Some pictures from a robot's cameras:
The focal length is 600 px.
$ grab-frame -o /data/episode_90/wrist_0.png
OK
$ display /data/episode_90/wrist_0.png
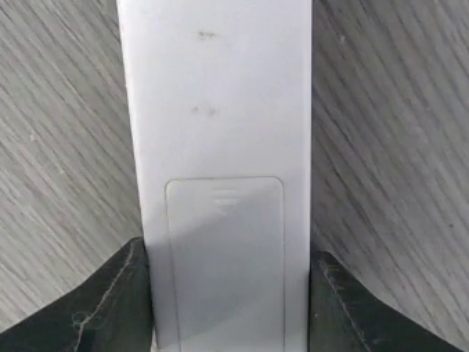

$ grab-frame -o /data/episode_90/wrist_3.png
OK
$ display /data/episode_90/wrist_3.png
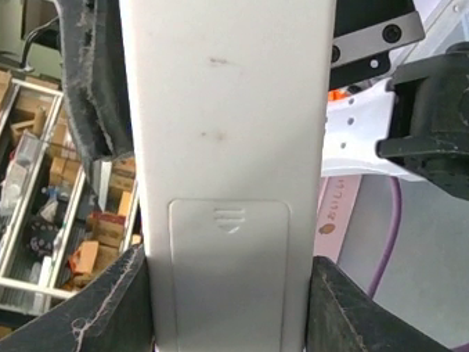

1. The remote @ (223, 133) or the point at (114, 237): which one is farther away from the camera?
Of the remote @ (223, 133) and the point at (114, 237), the one sitting further away is the point at (114, 237).
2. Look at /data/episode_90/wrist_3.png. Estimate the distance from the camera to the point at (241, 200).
The point at (241, 200) lies at roughly 0.117 meters from the camera.
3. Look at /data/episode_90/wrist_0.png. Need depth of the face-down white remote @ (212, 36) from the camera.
Along the camera's viewing axis, the face-down white remote @ (212, 36) is 0.108 meters out.
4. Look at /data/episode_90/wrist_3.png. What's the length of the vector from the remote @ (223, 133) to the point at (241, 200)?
The distance of the remote @ (223, 133) from the point at (241, 200) is about 0.015 meters.
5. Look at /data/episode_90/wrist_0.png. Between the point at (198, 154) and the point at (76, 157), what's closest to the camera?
Looking at the point at (198, 154) and the point at (76, 157), the camera sits closer to the point at (198, 154).
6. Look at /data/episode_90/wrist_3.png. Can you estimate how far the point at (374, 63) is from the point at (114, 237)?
Straight-line distance, the point at (114, 237) to the point at (374, 63): 3.803 meters.
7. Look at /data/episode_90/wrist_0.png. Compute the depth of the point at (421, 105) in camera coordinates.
Measured from the camera, the point at (421, 105) is 0.133 meters away.
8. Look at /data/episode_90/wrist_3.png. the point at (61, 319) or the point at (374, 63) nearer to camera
Between the point at (61, 319) and the point at (374, 63), the one closer to the camera is the point at (61, 319).
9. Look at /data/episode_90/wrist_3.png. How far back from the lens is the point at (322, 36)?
Relative to the camera, the point at (322, 36) sits at a depth of 0.100 meters.
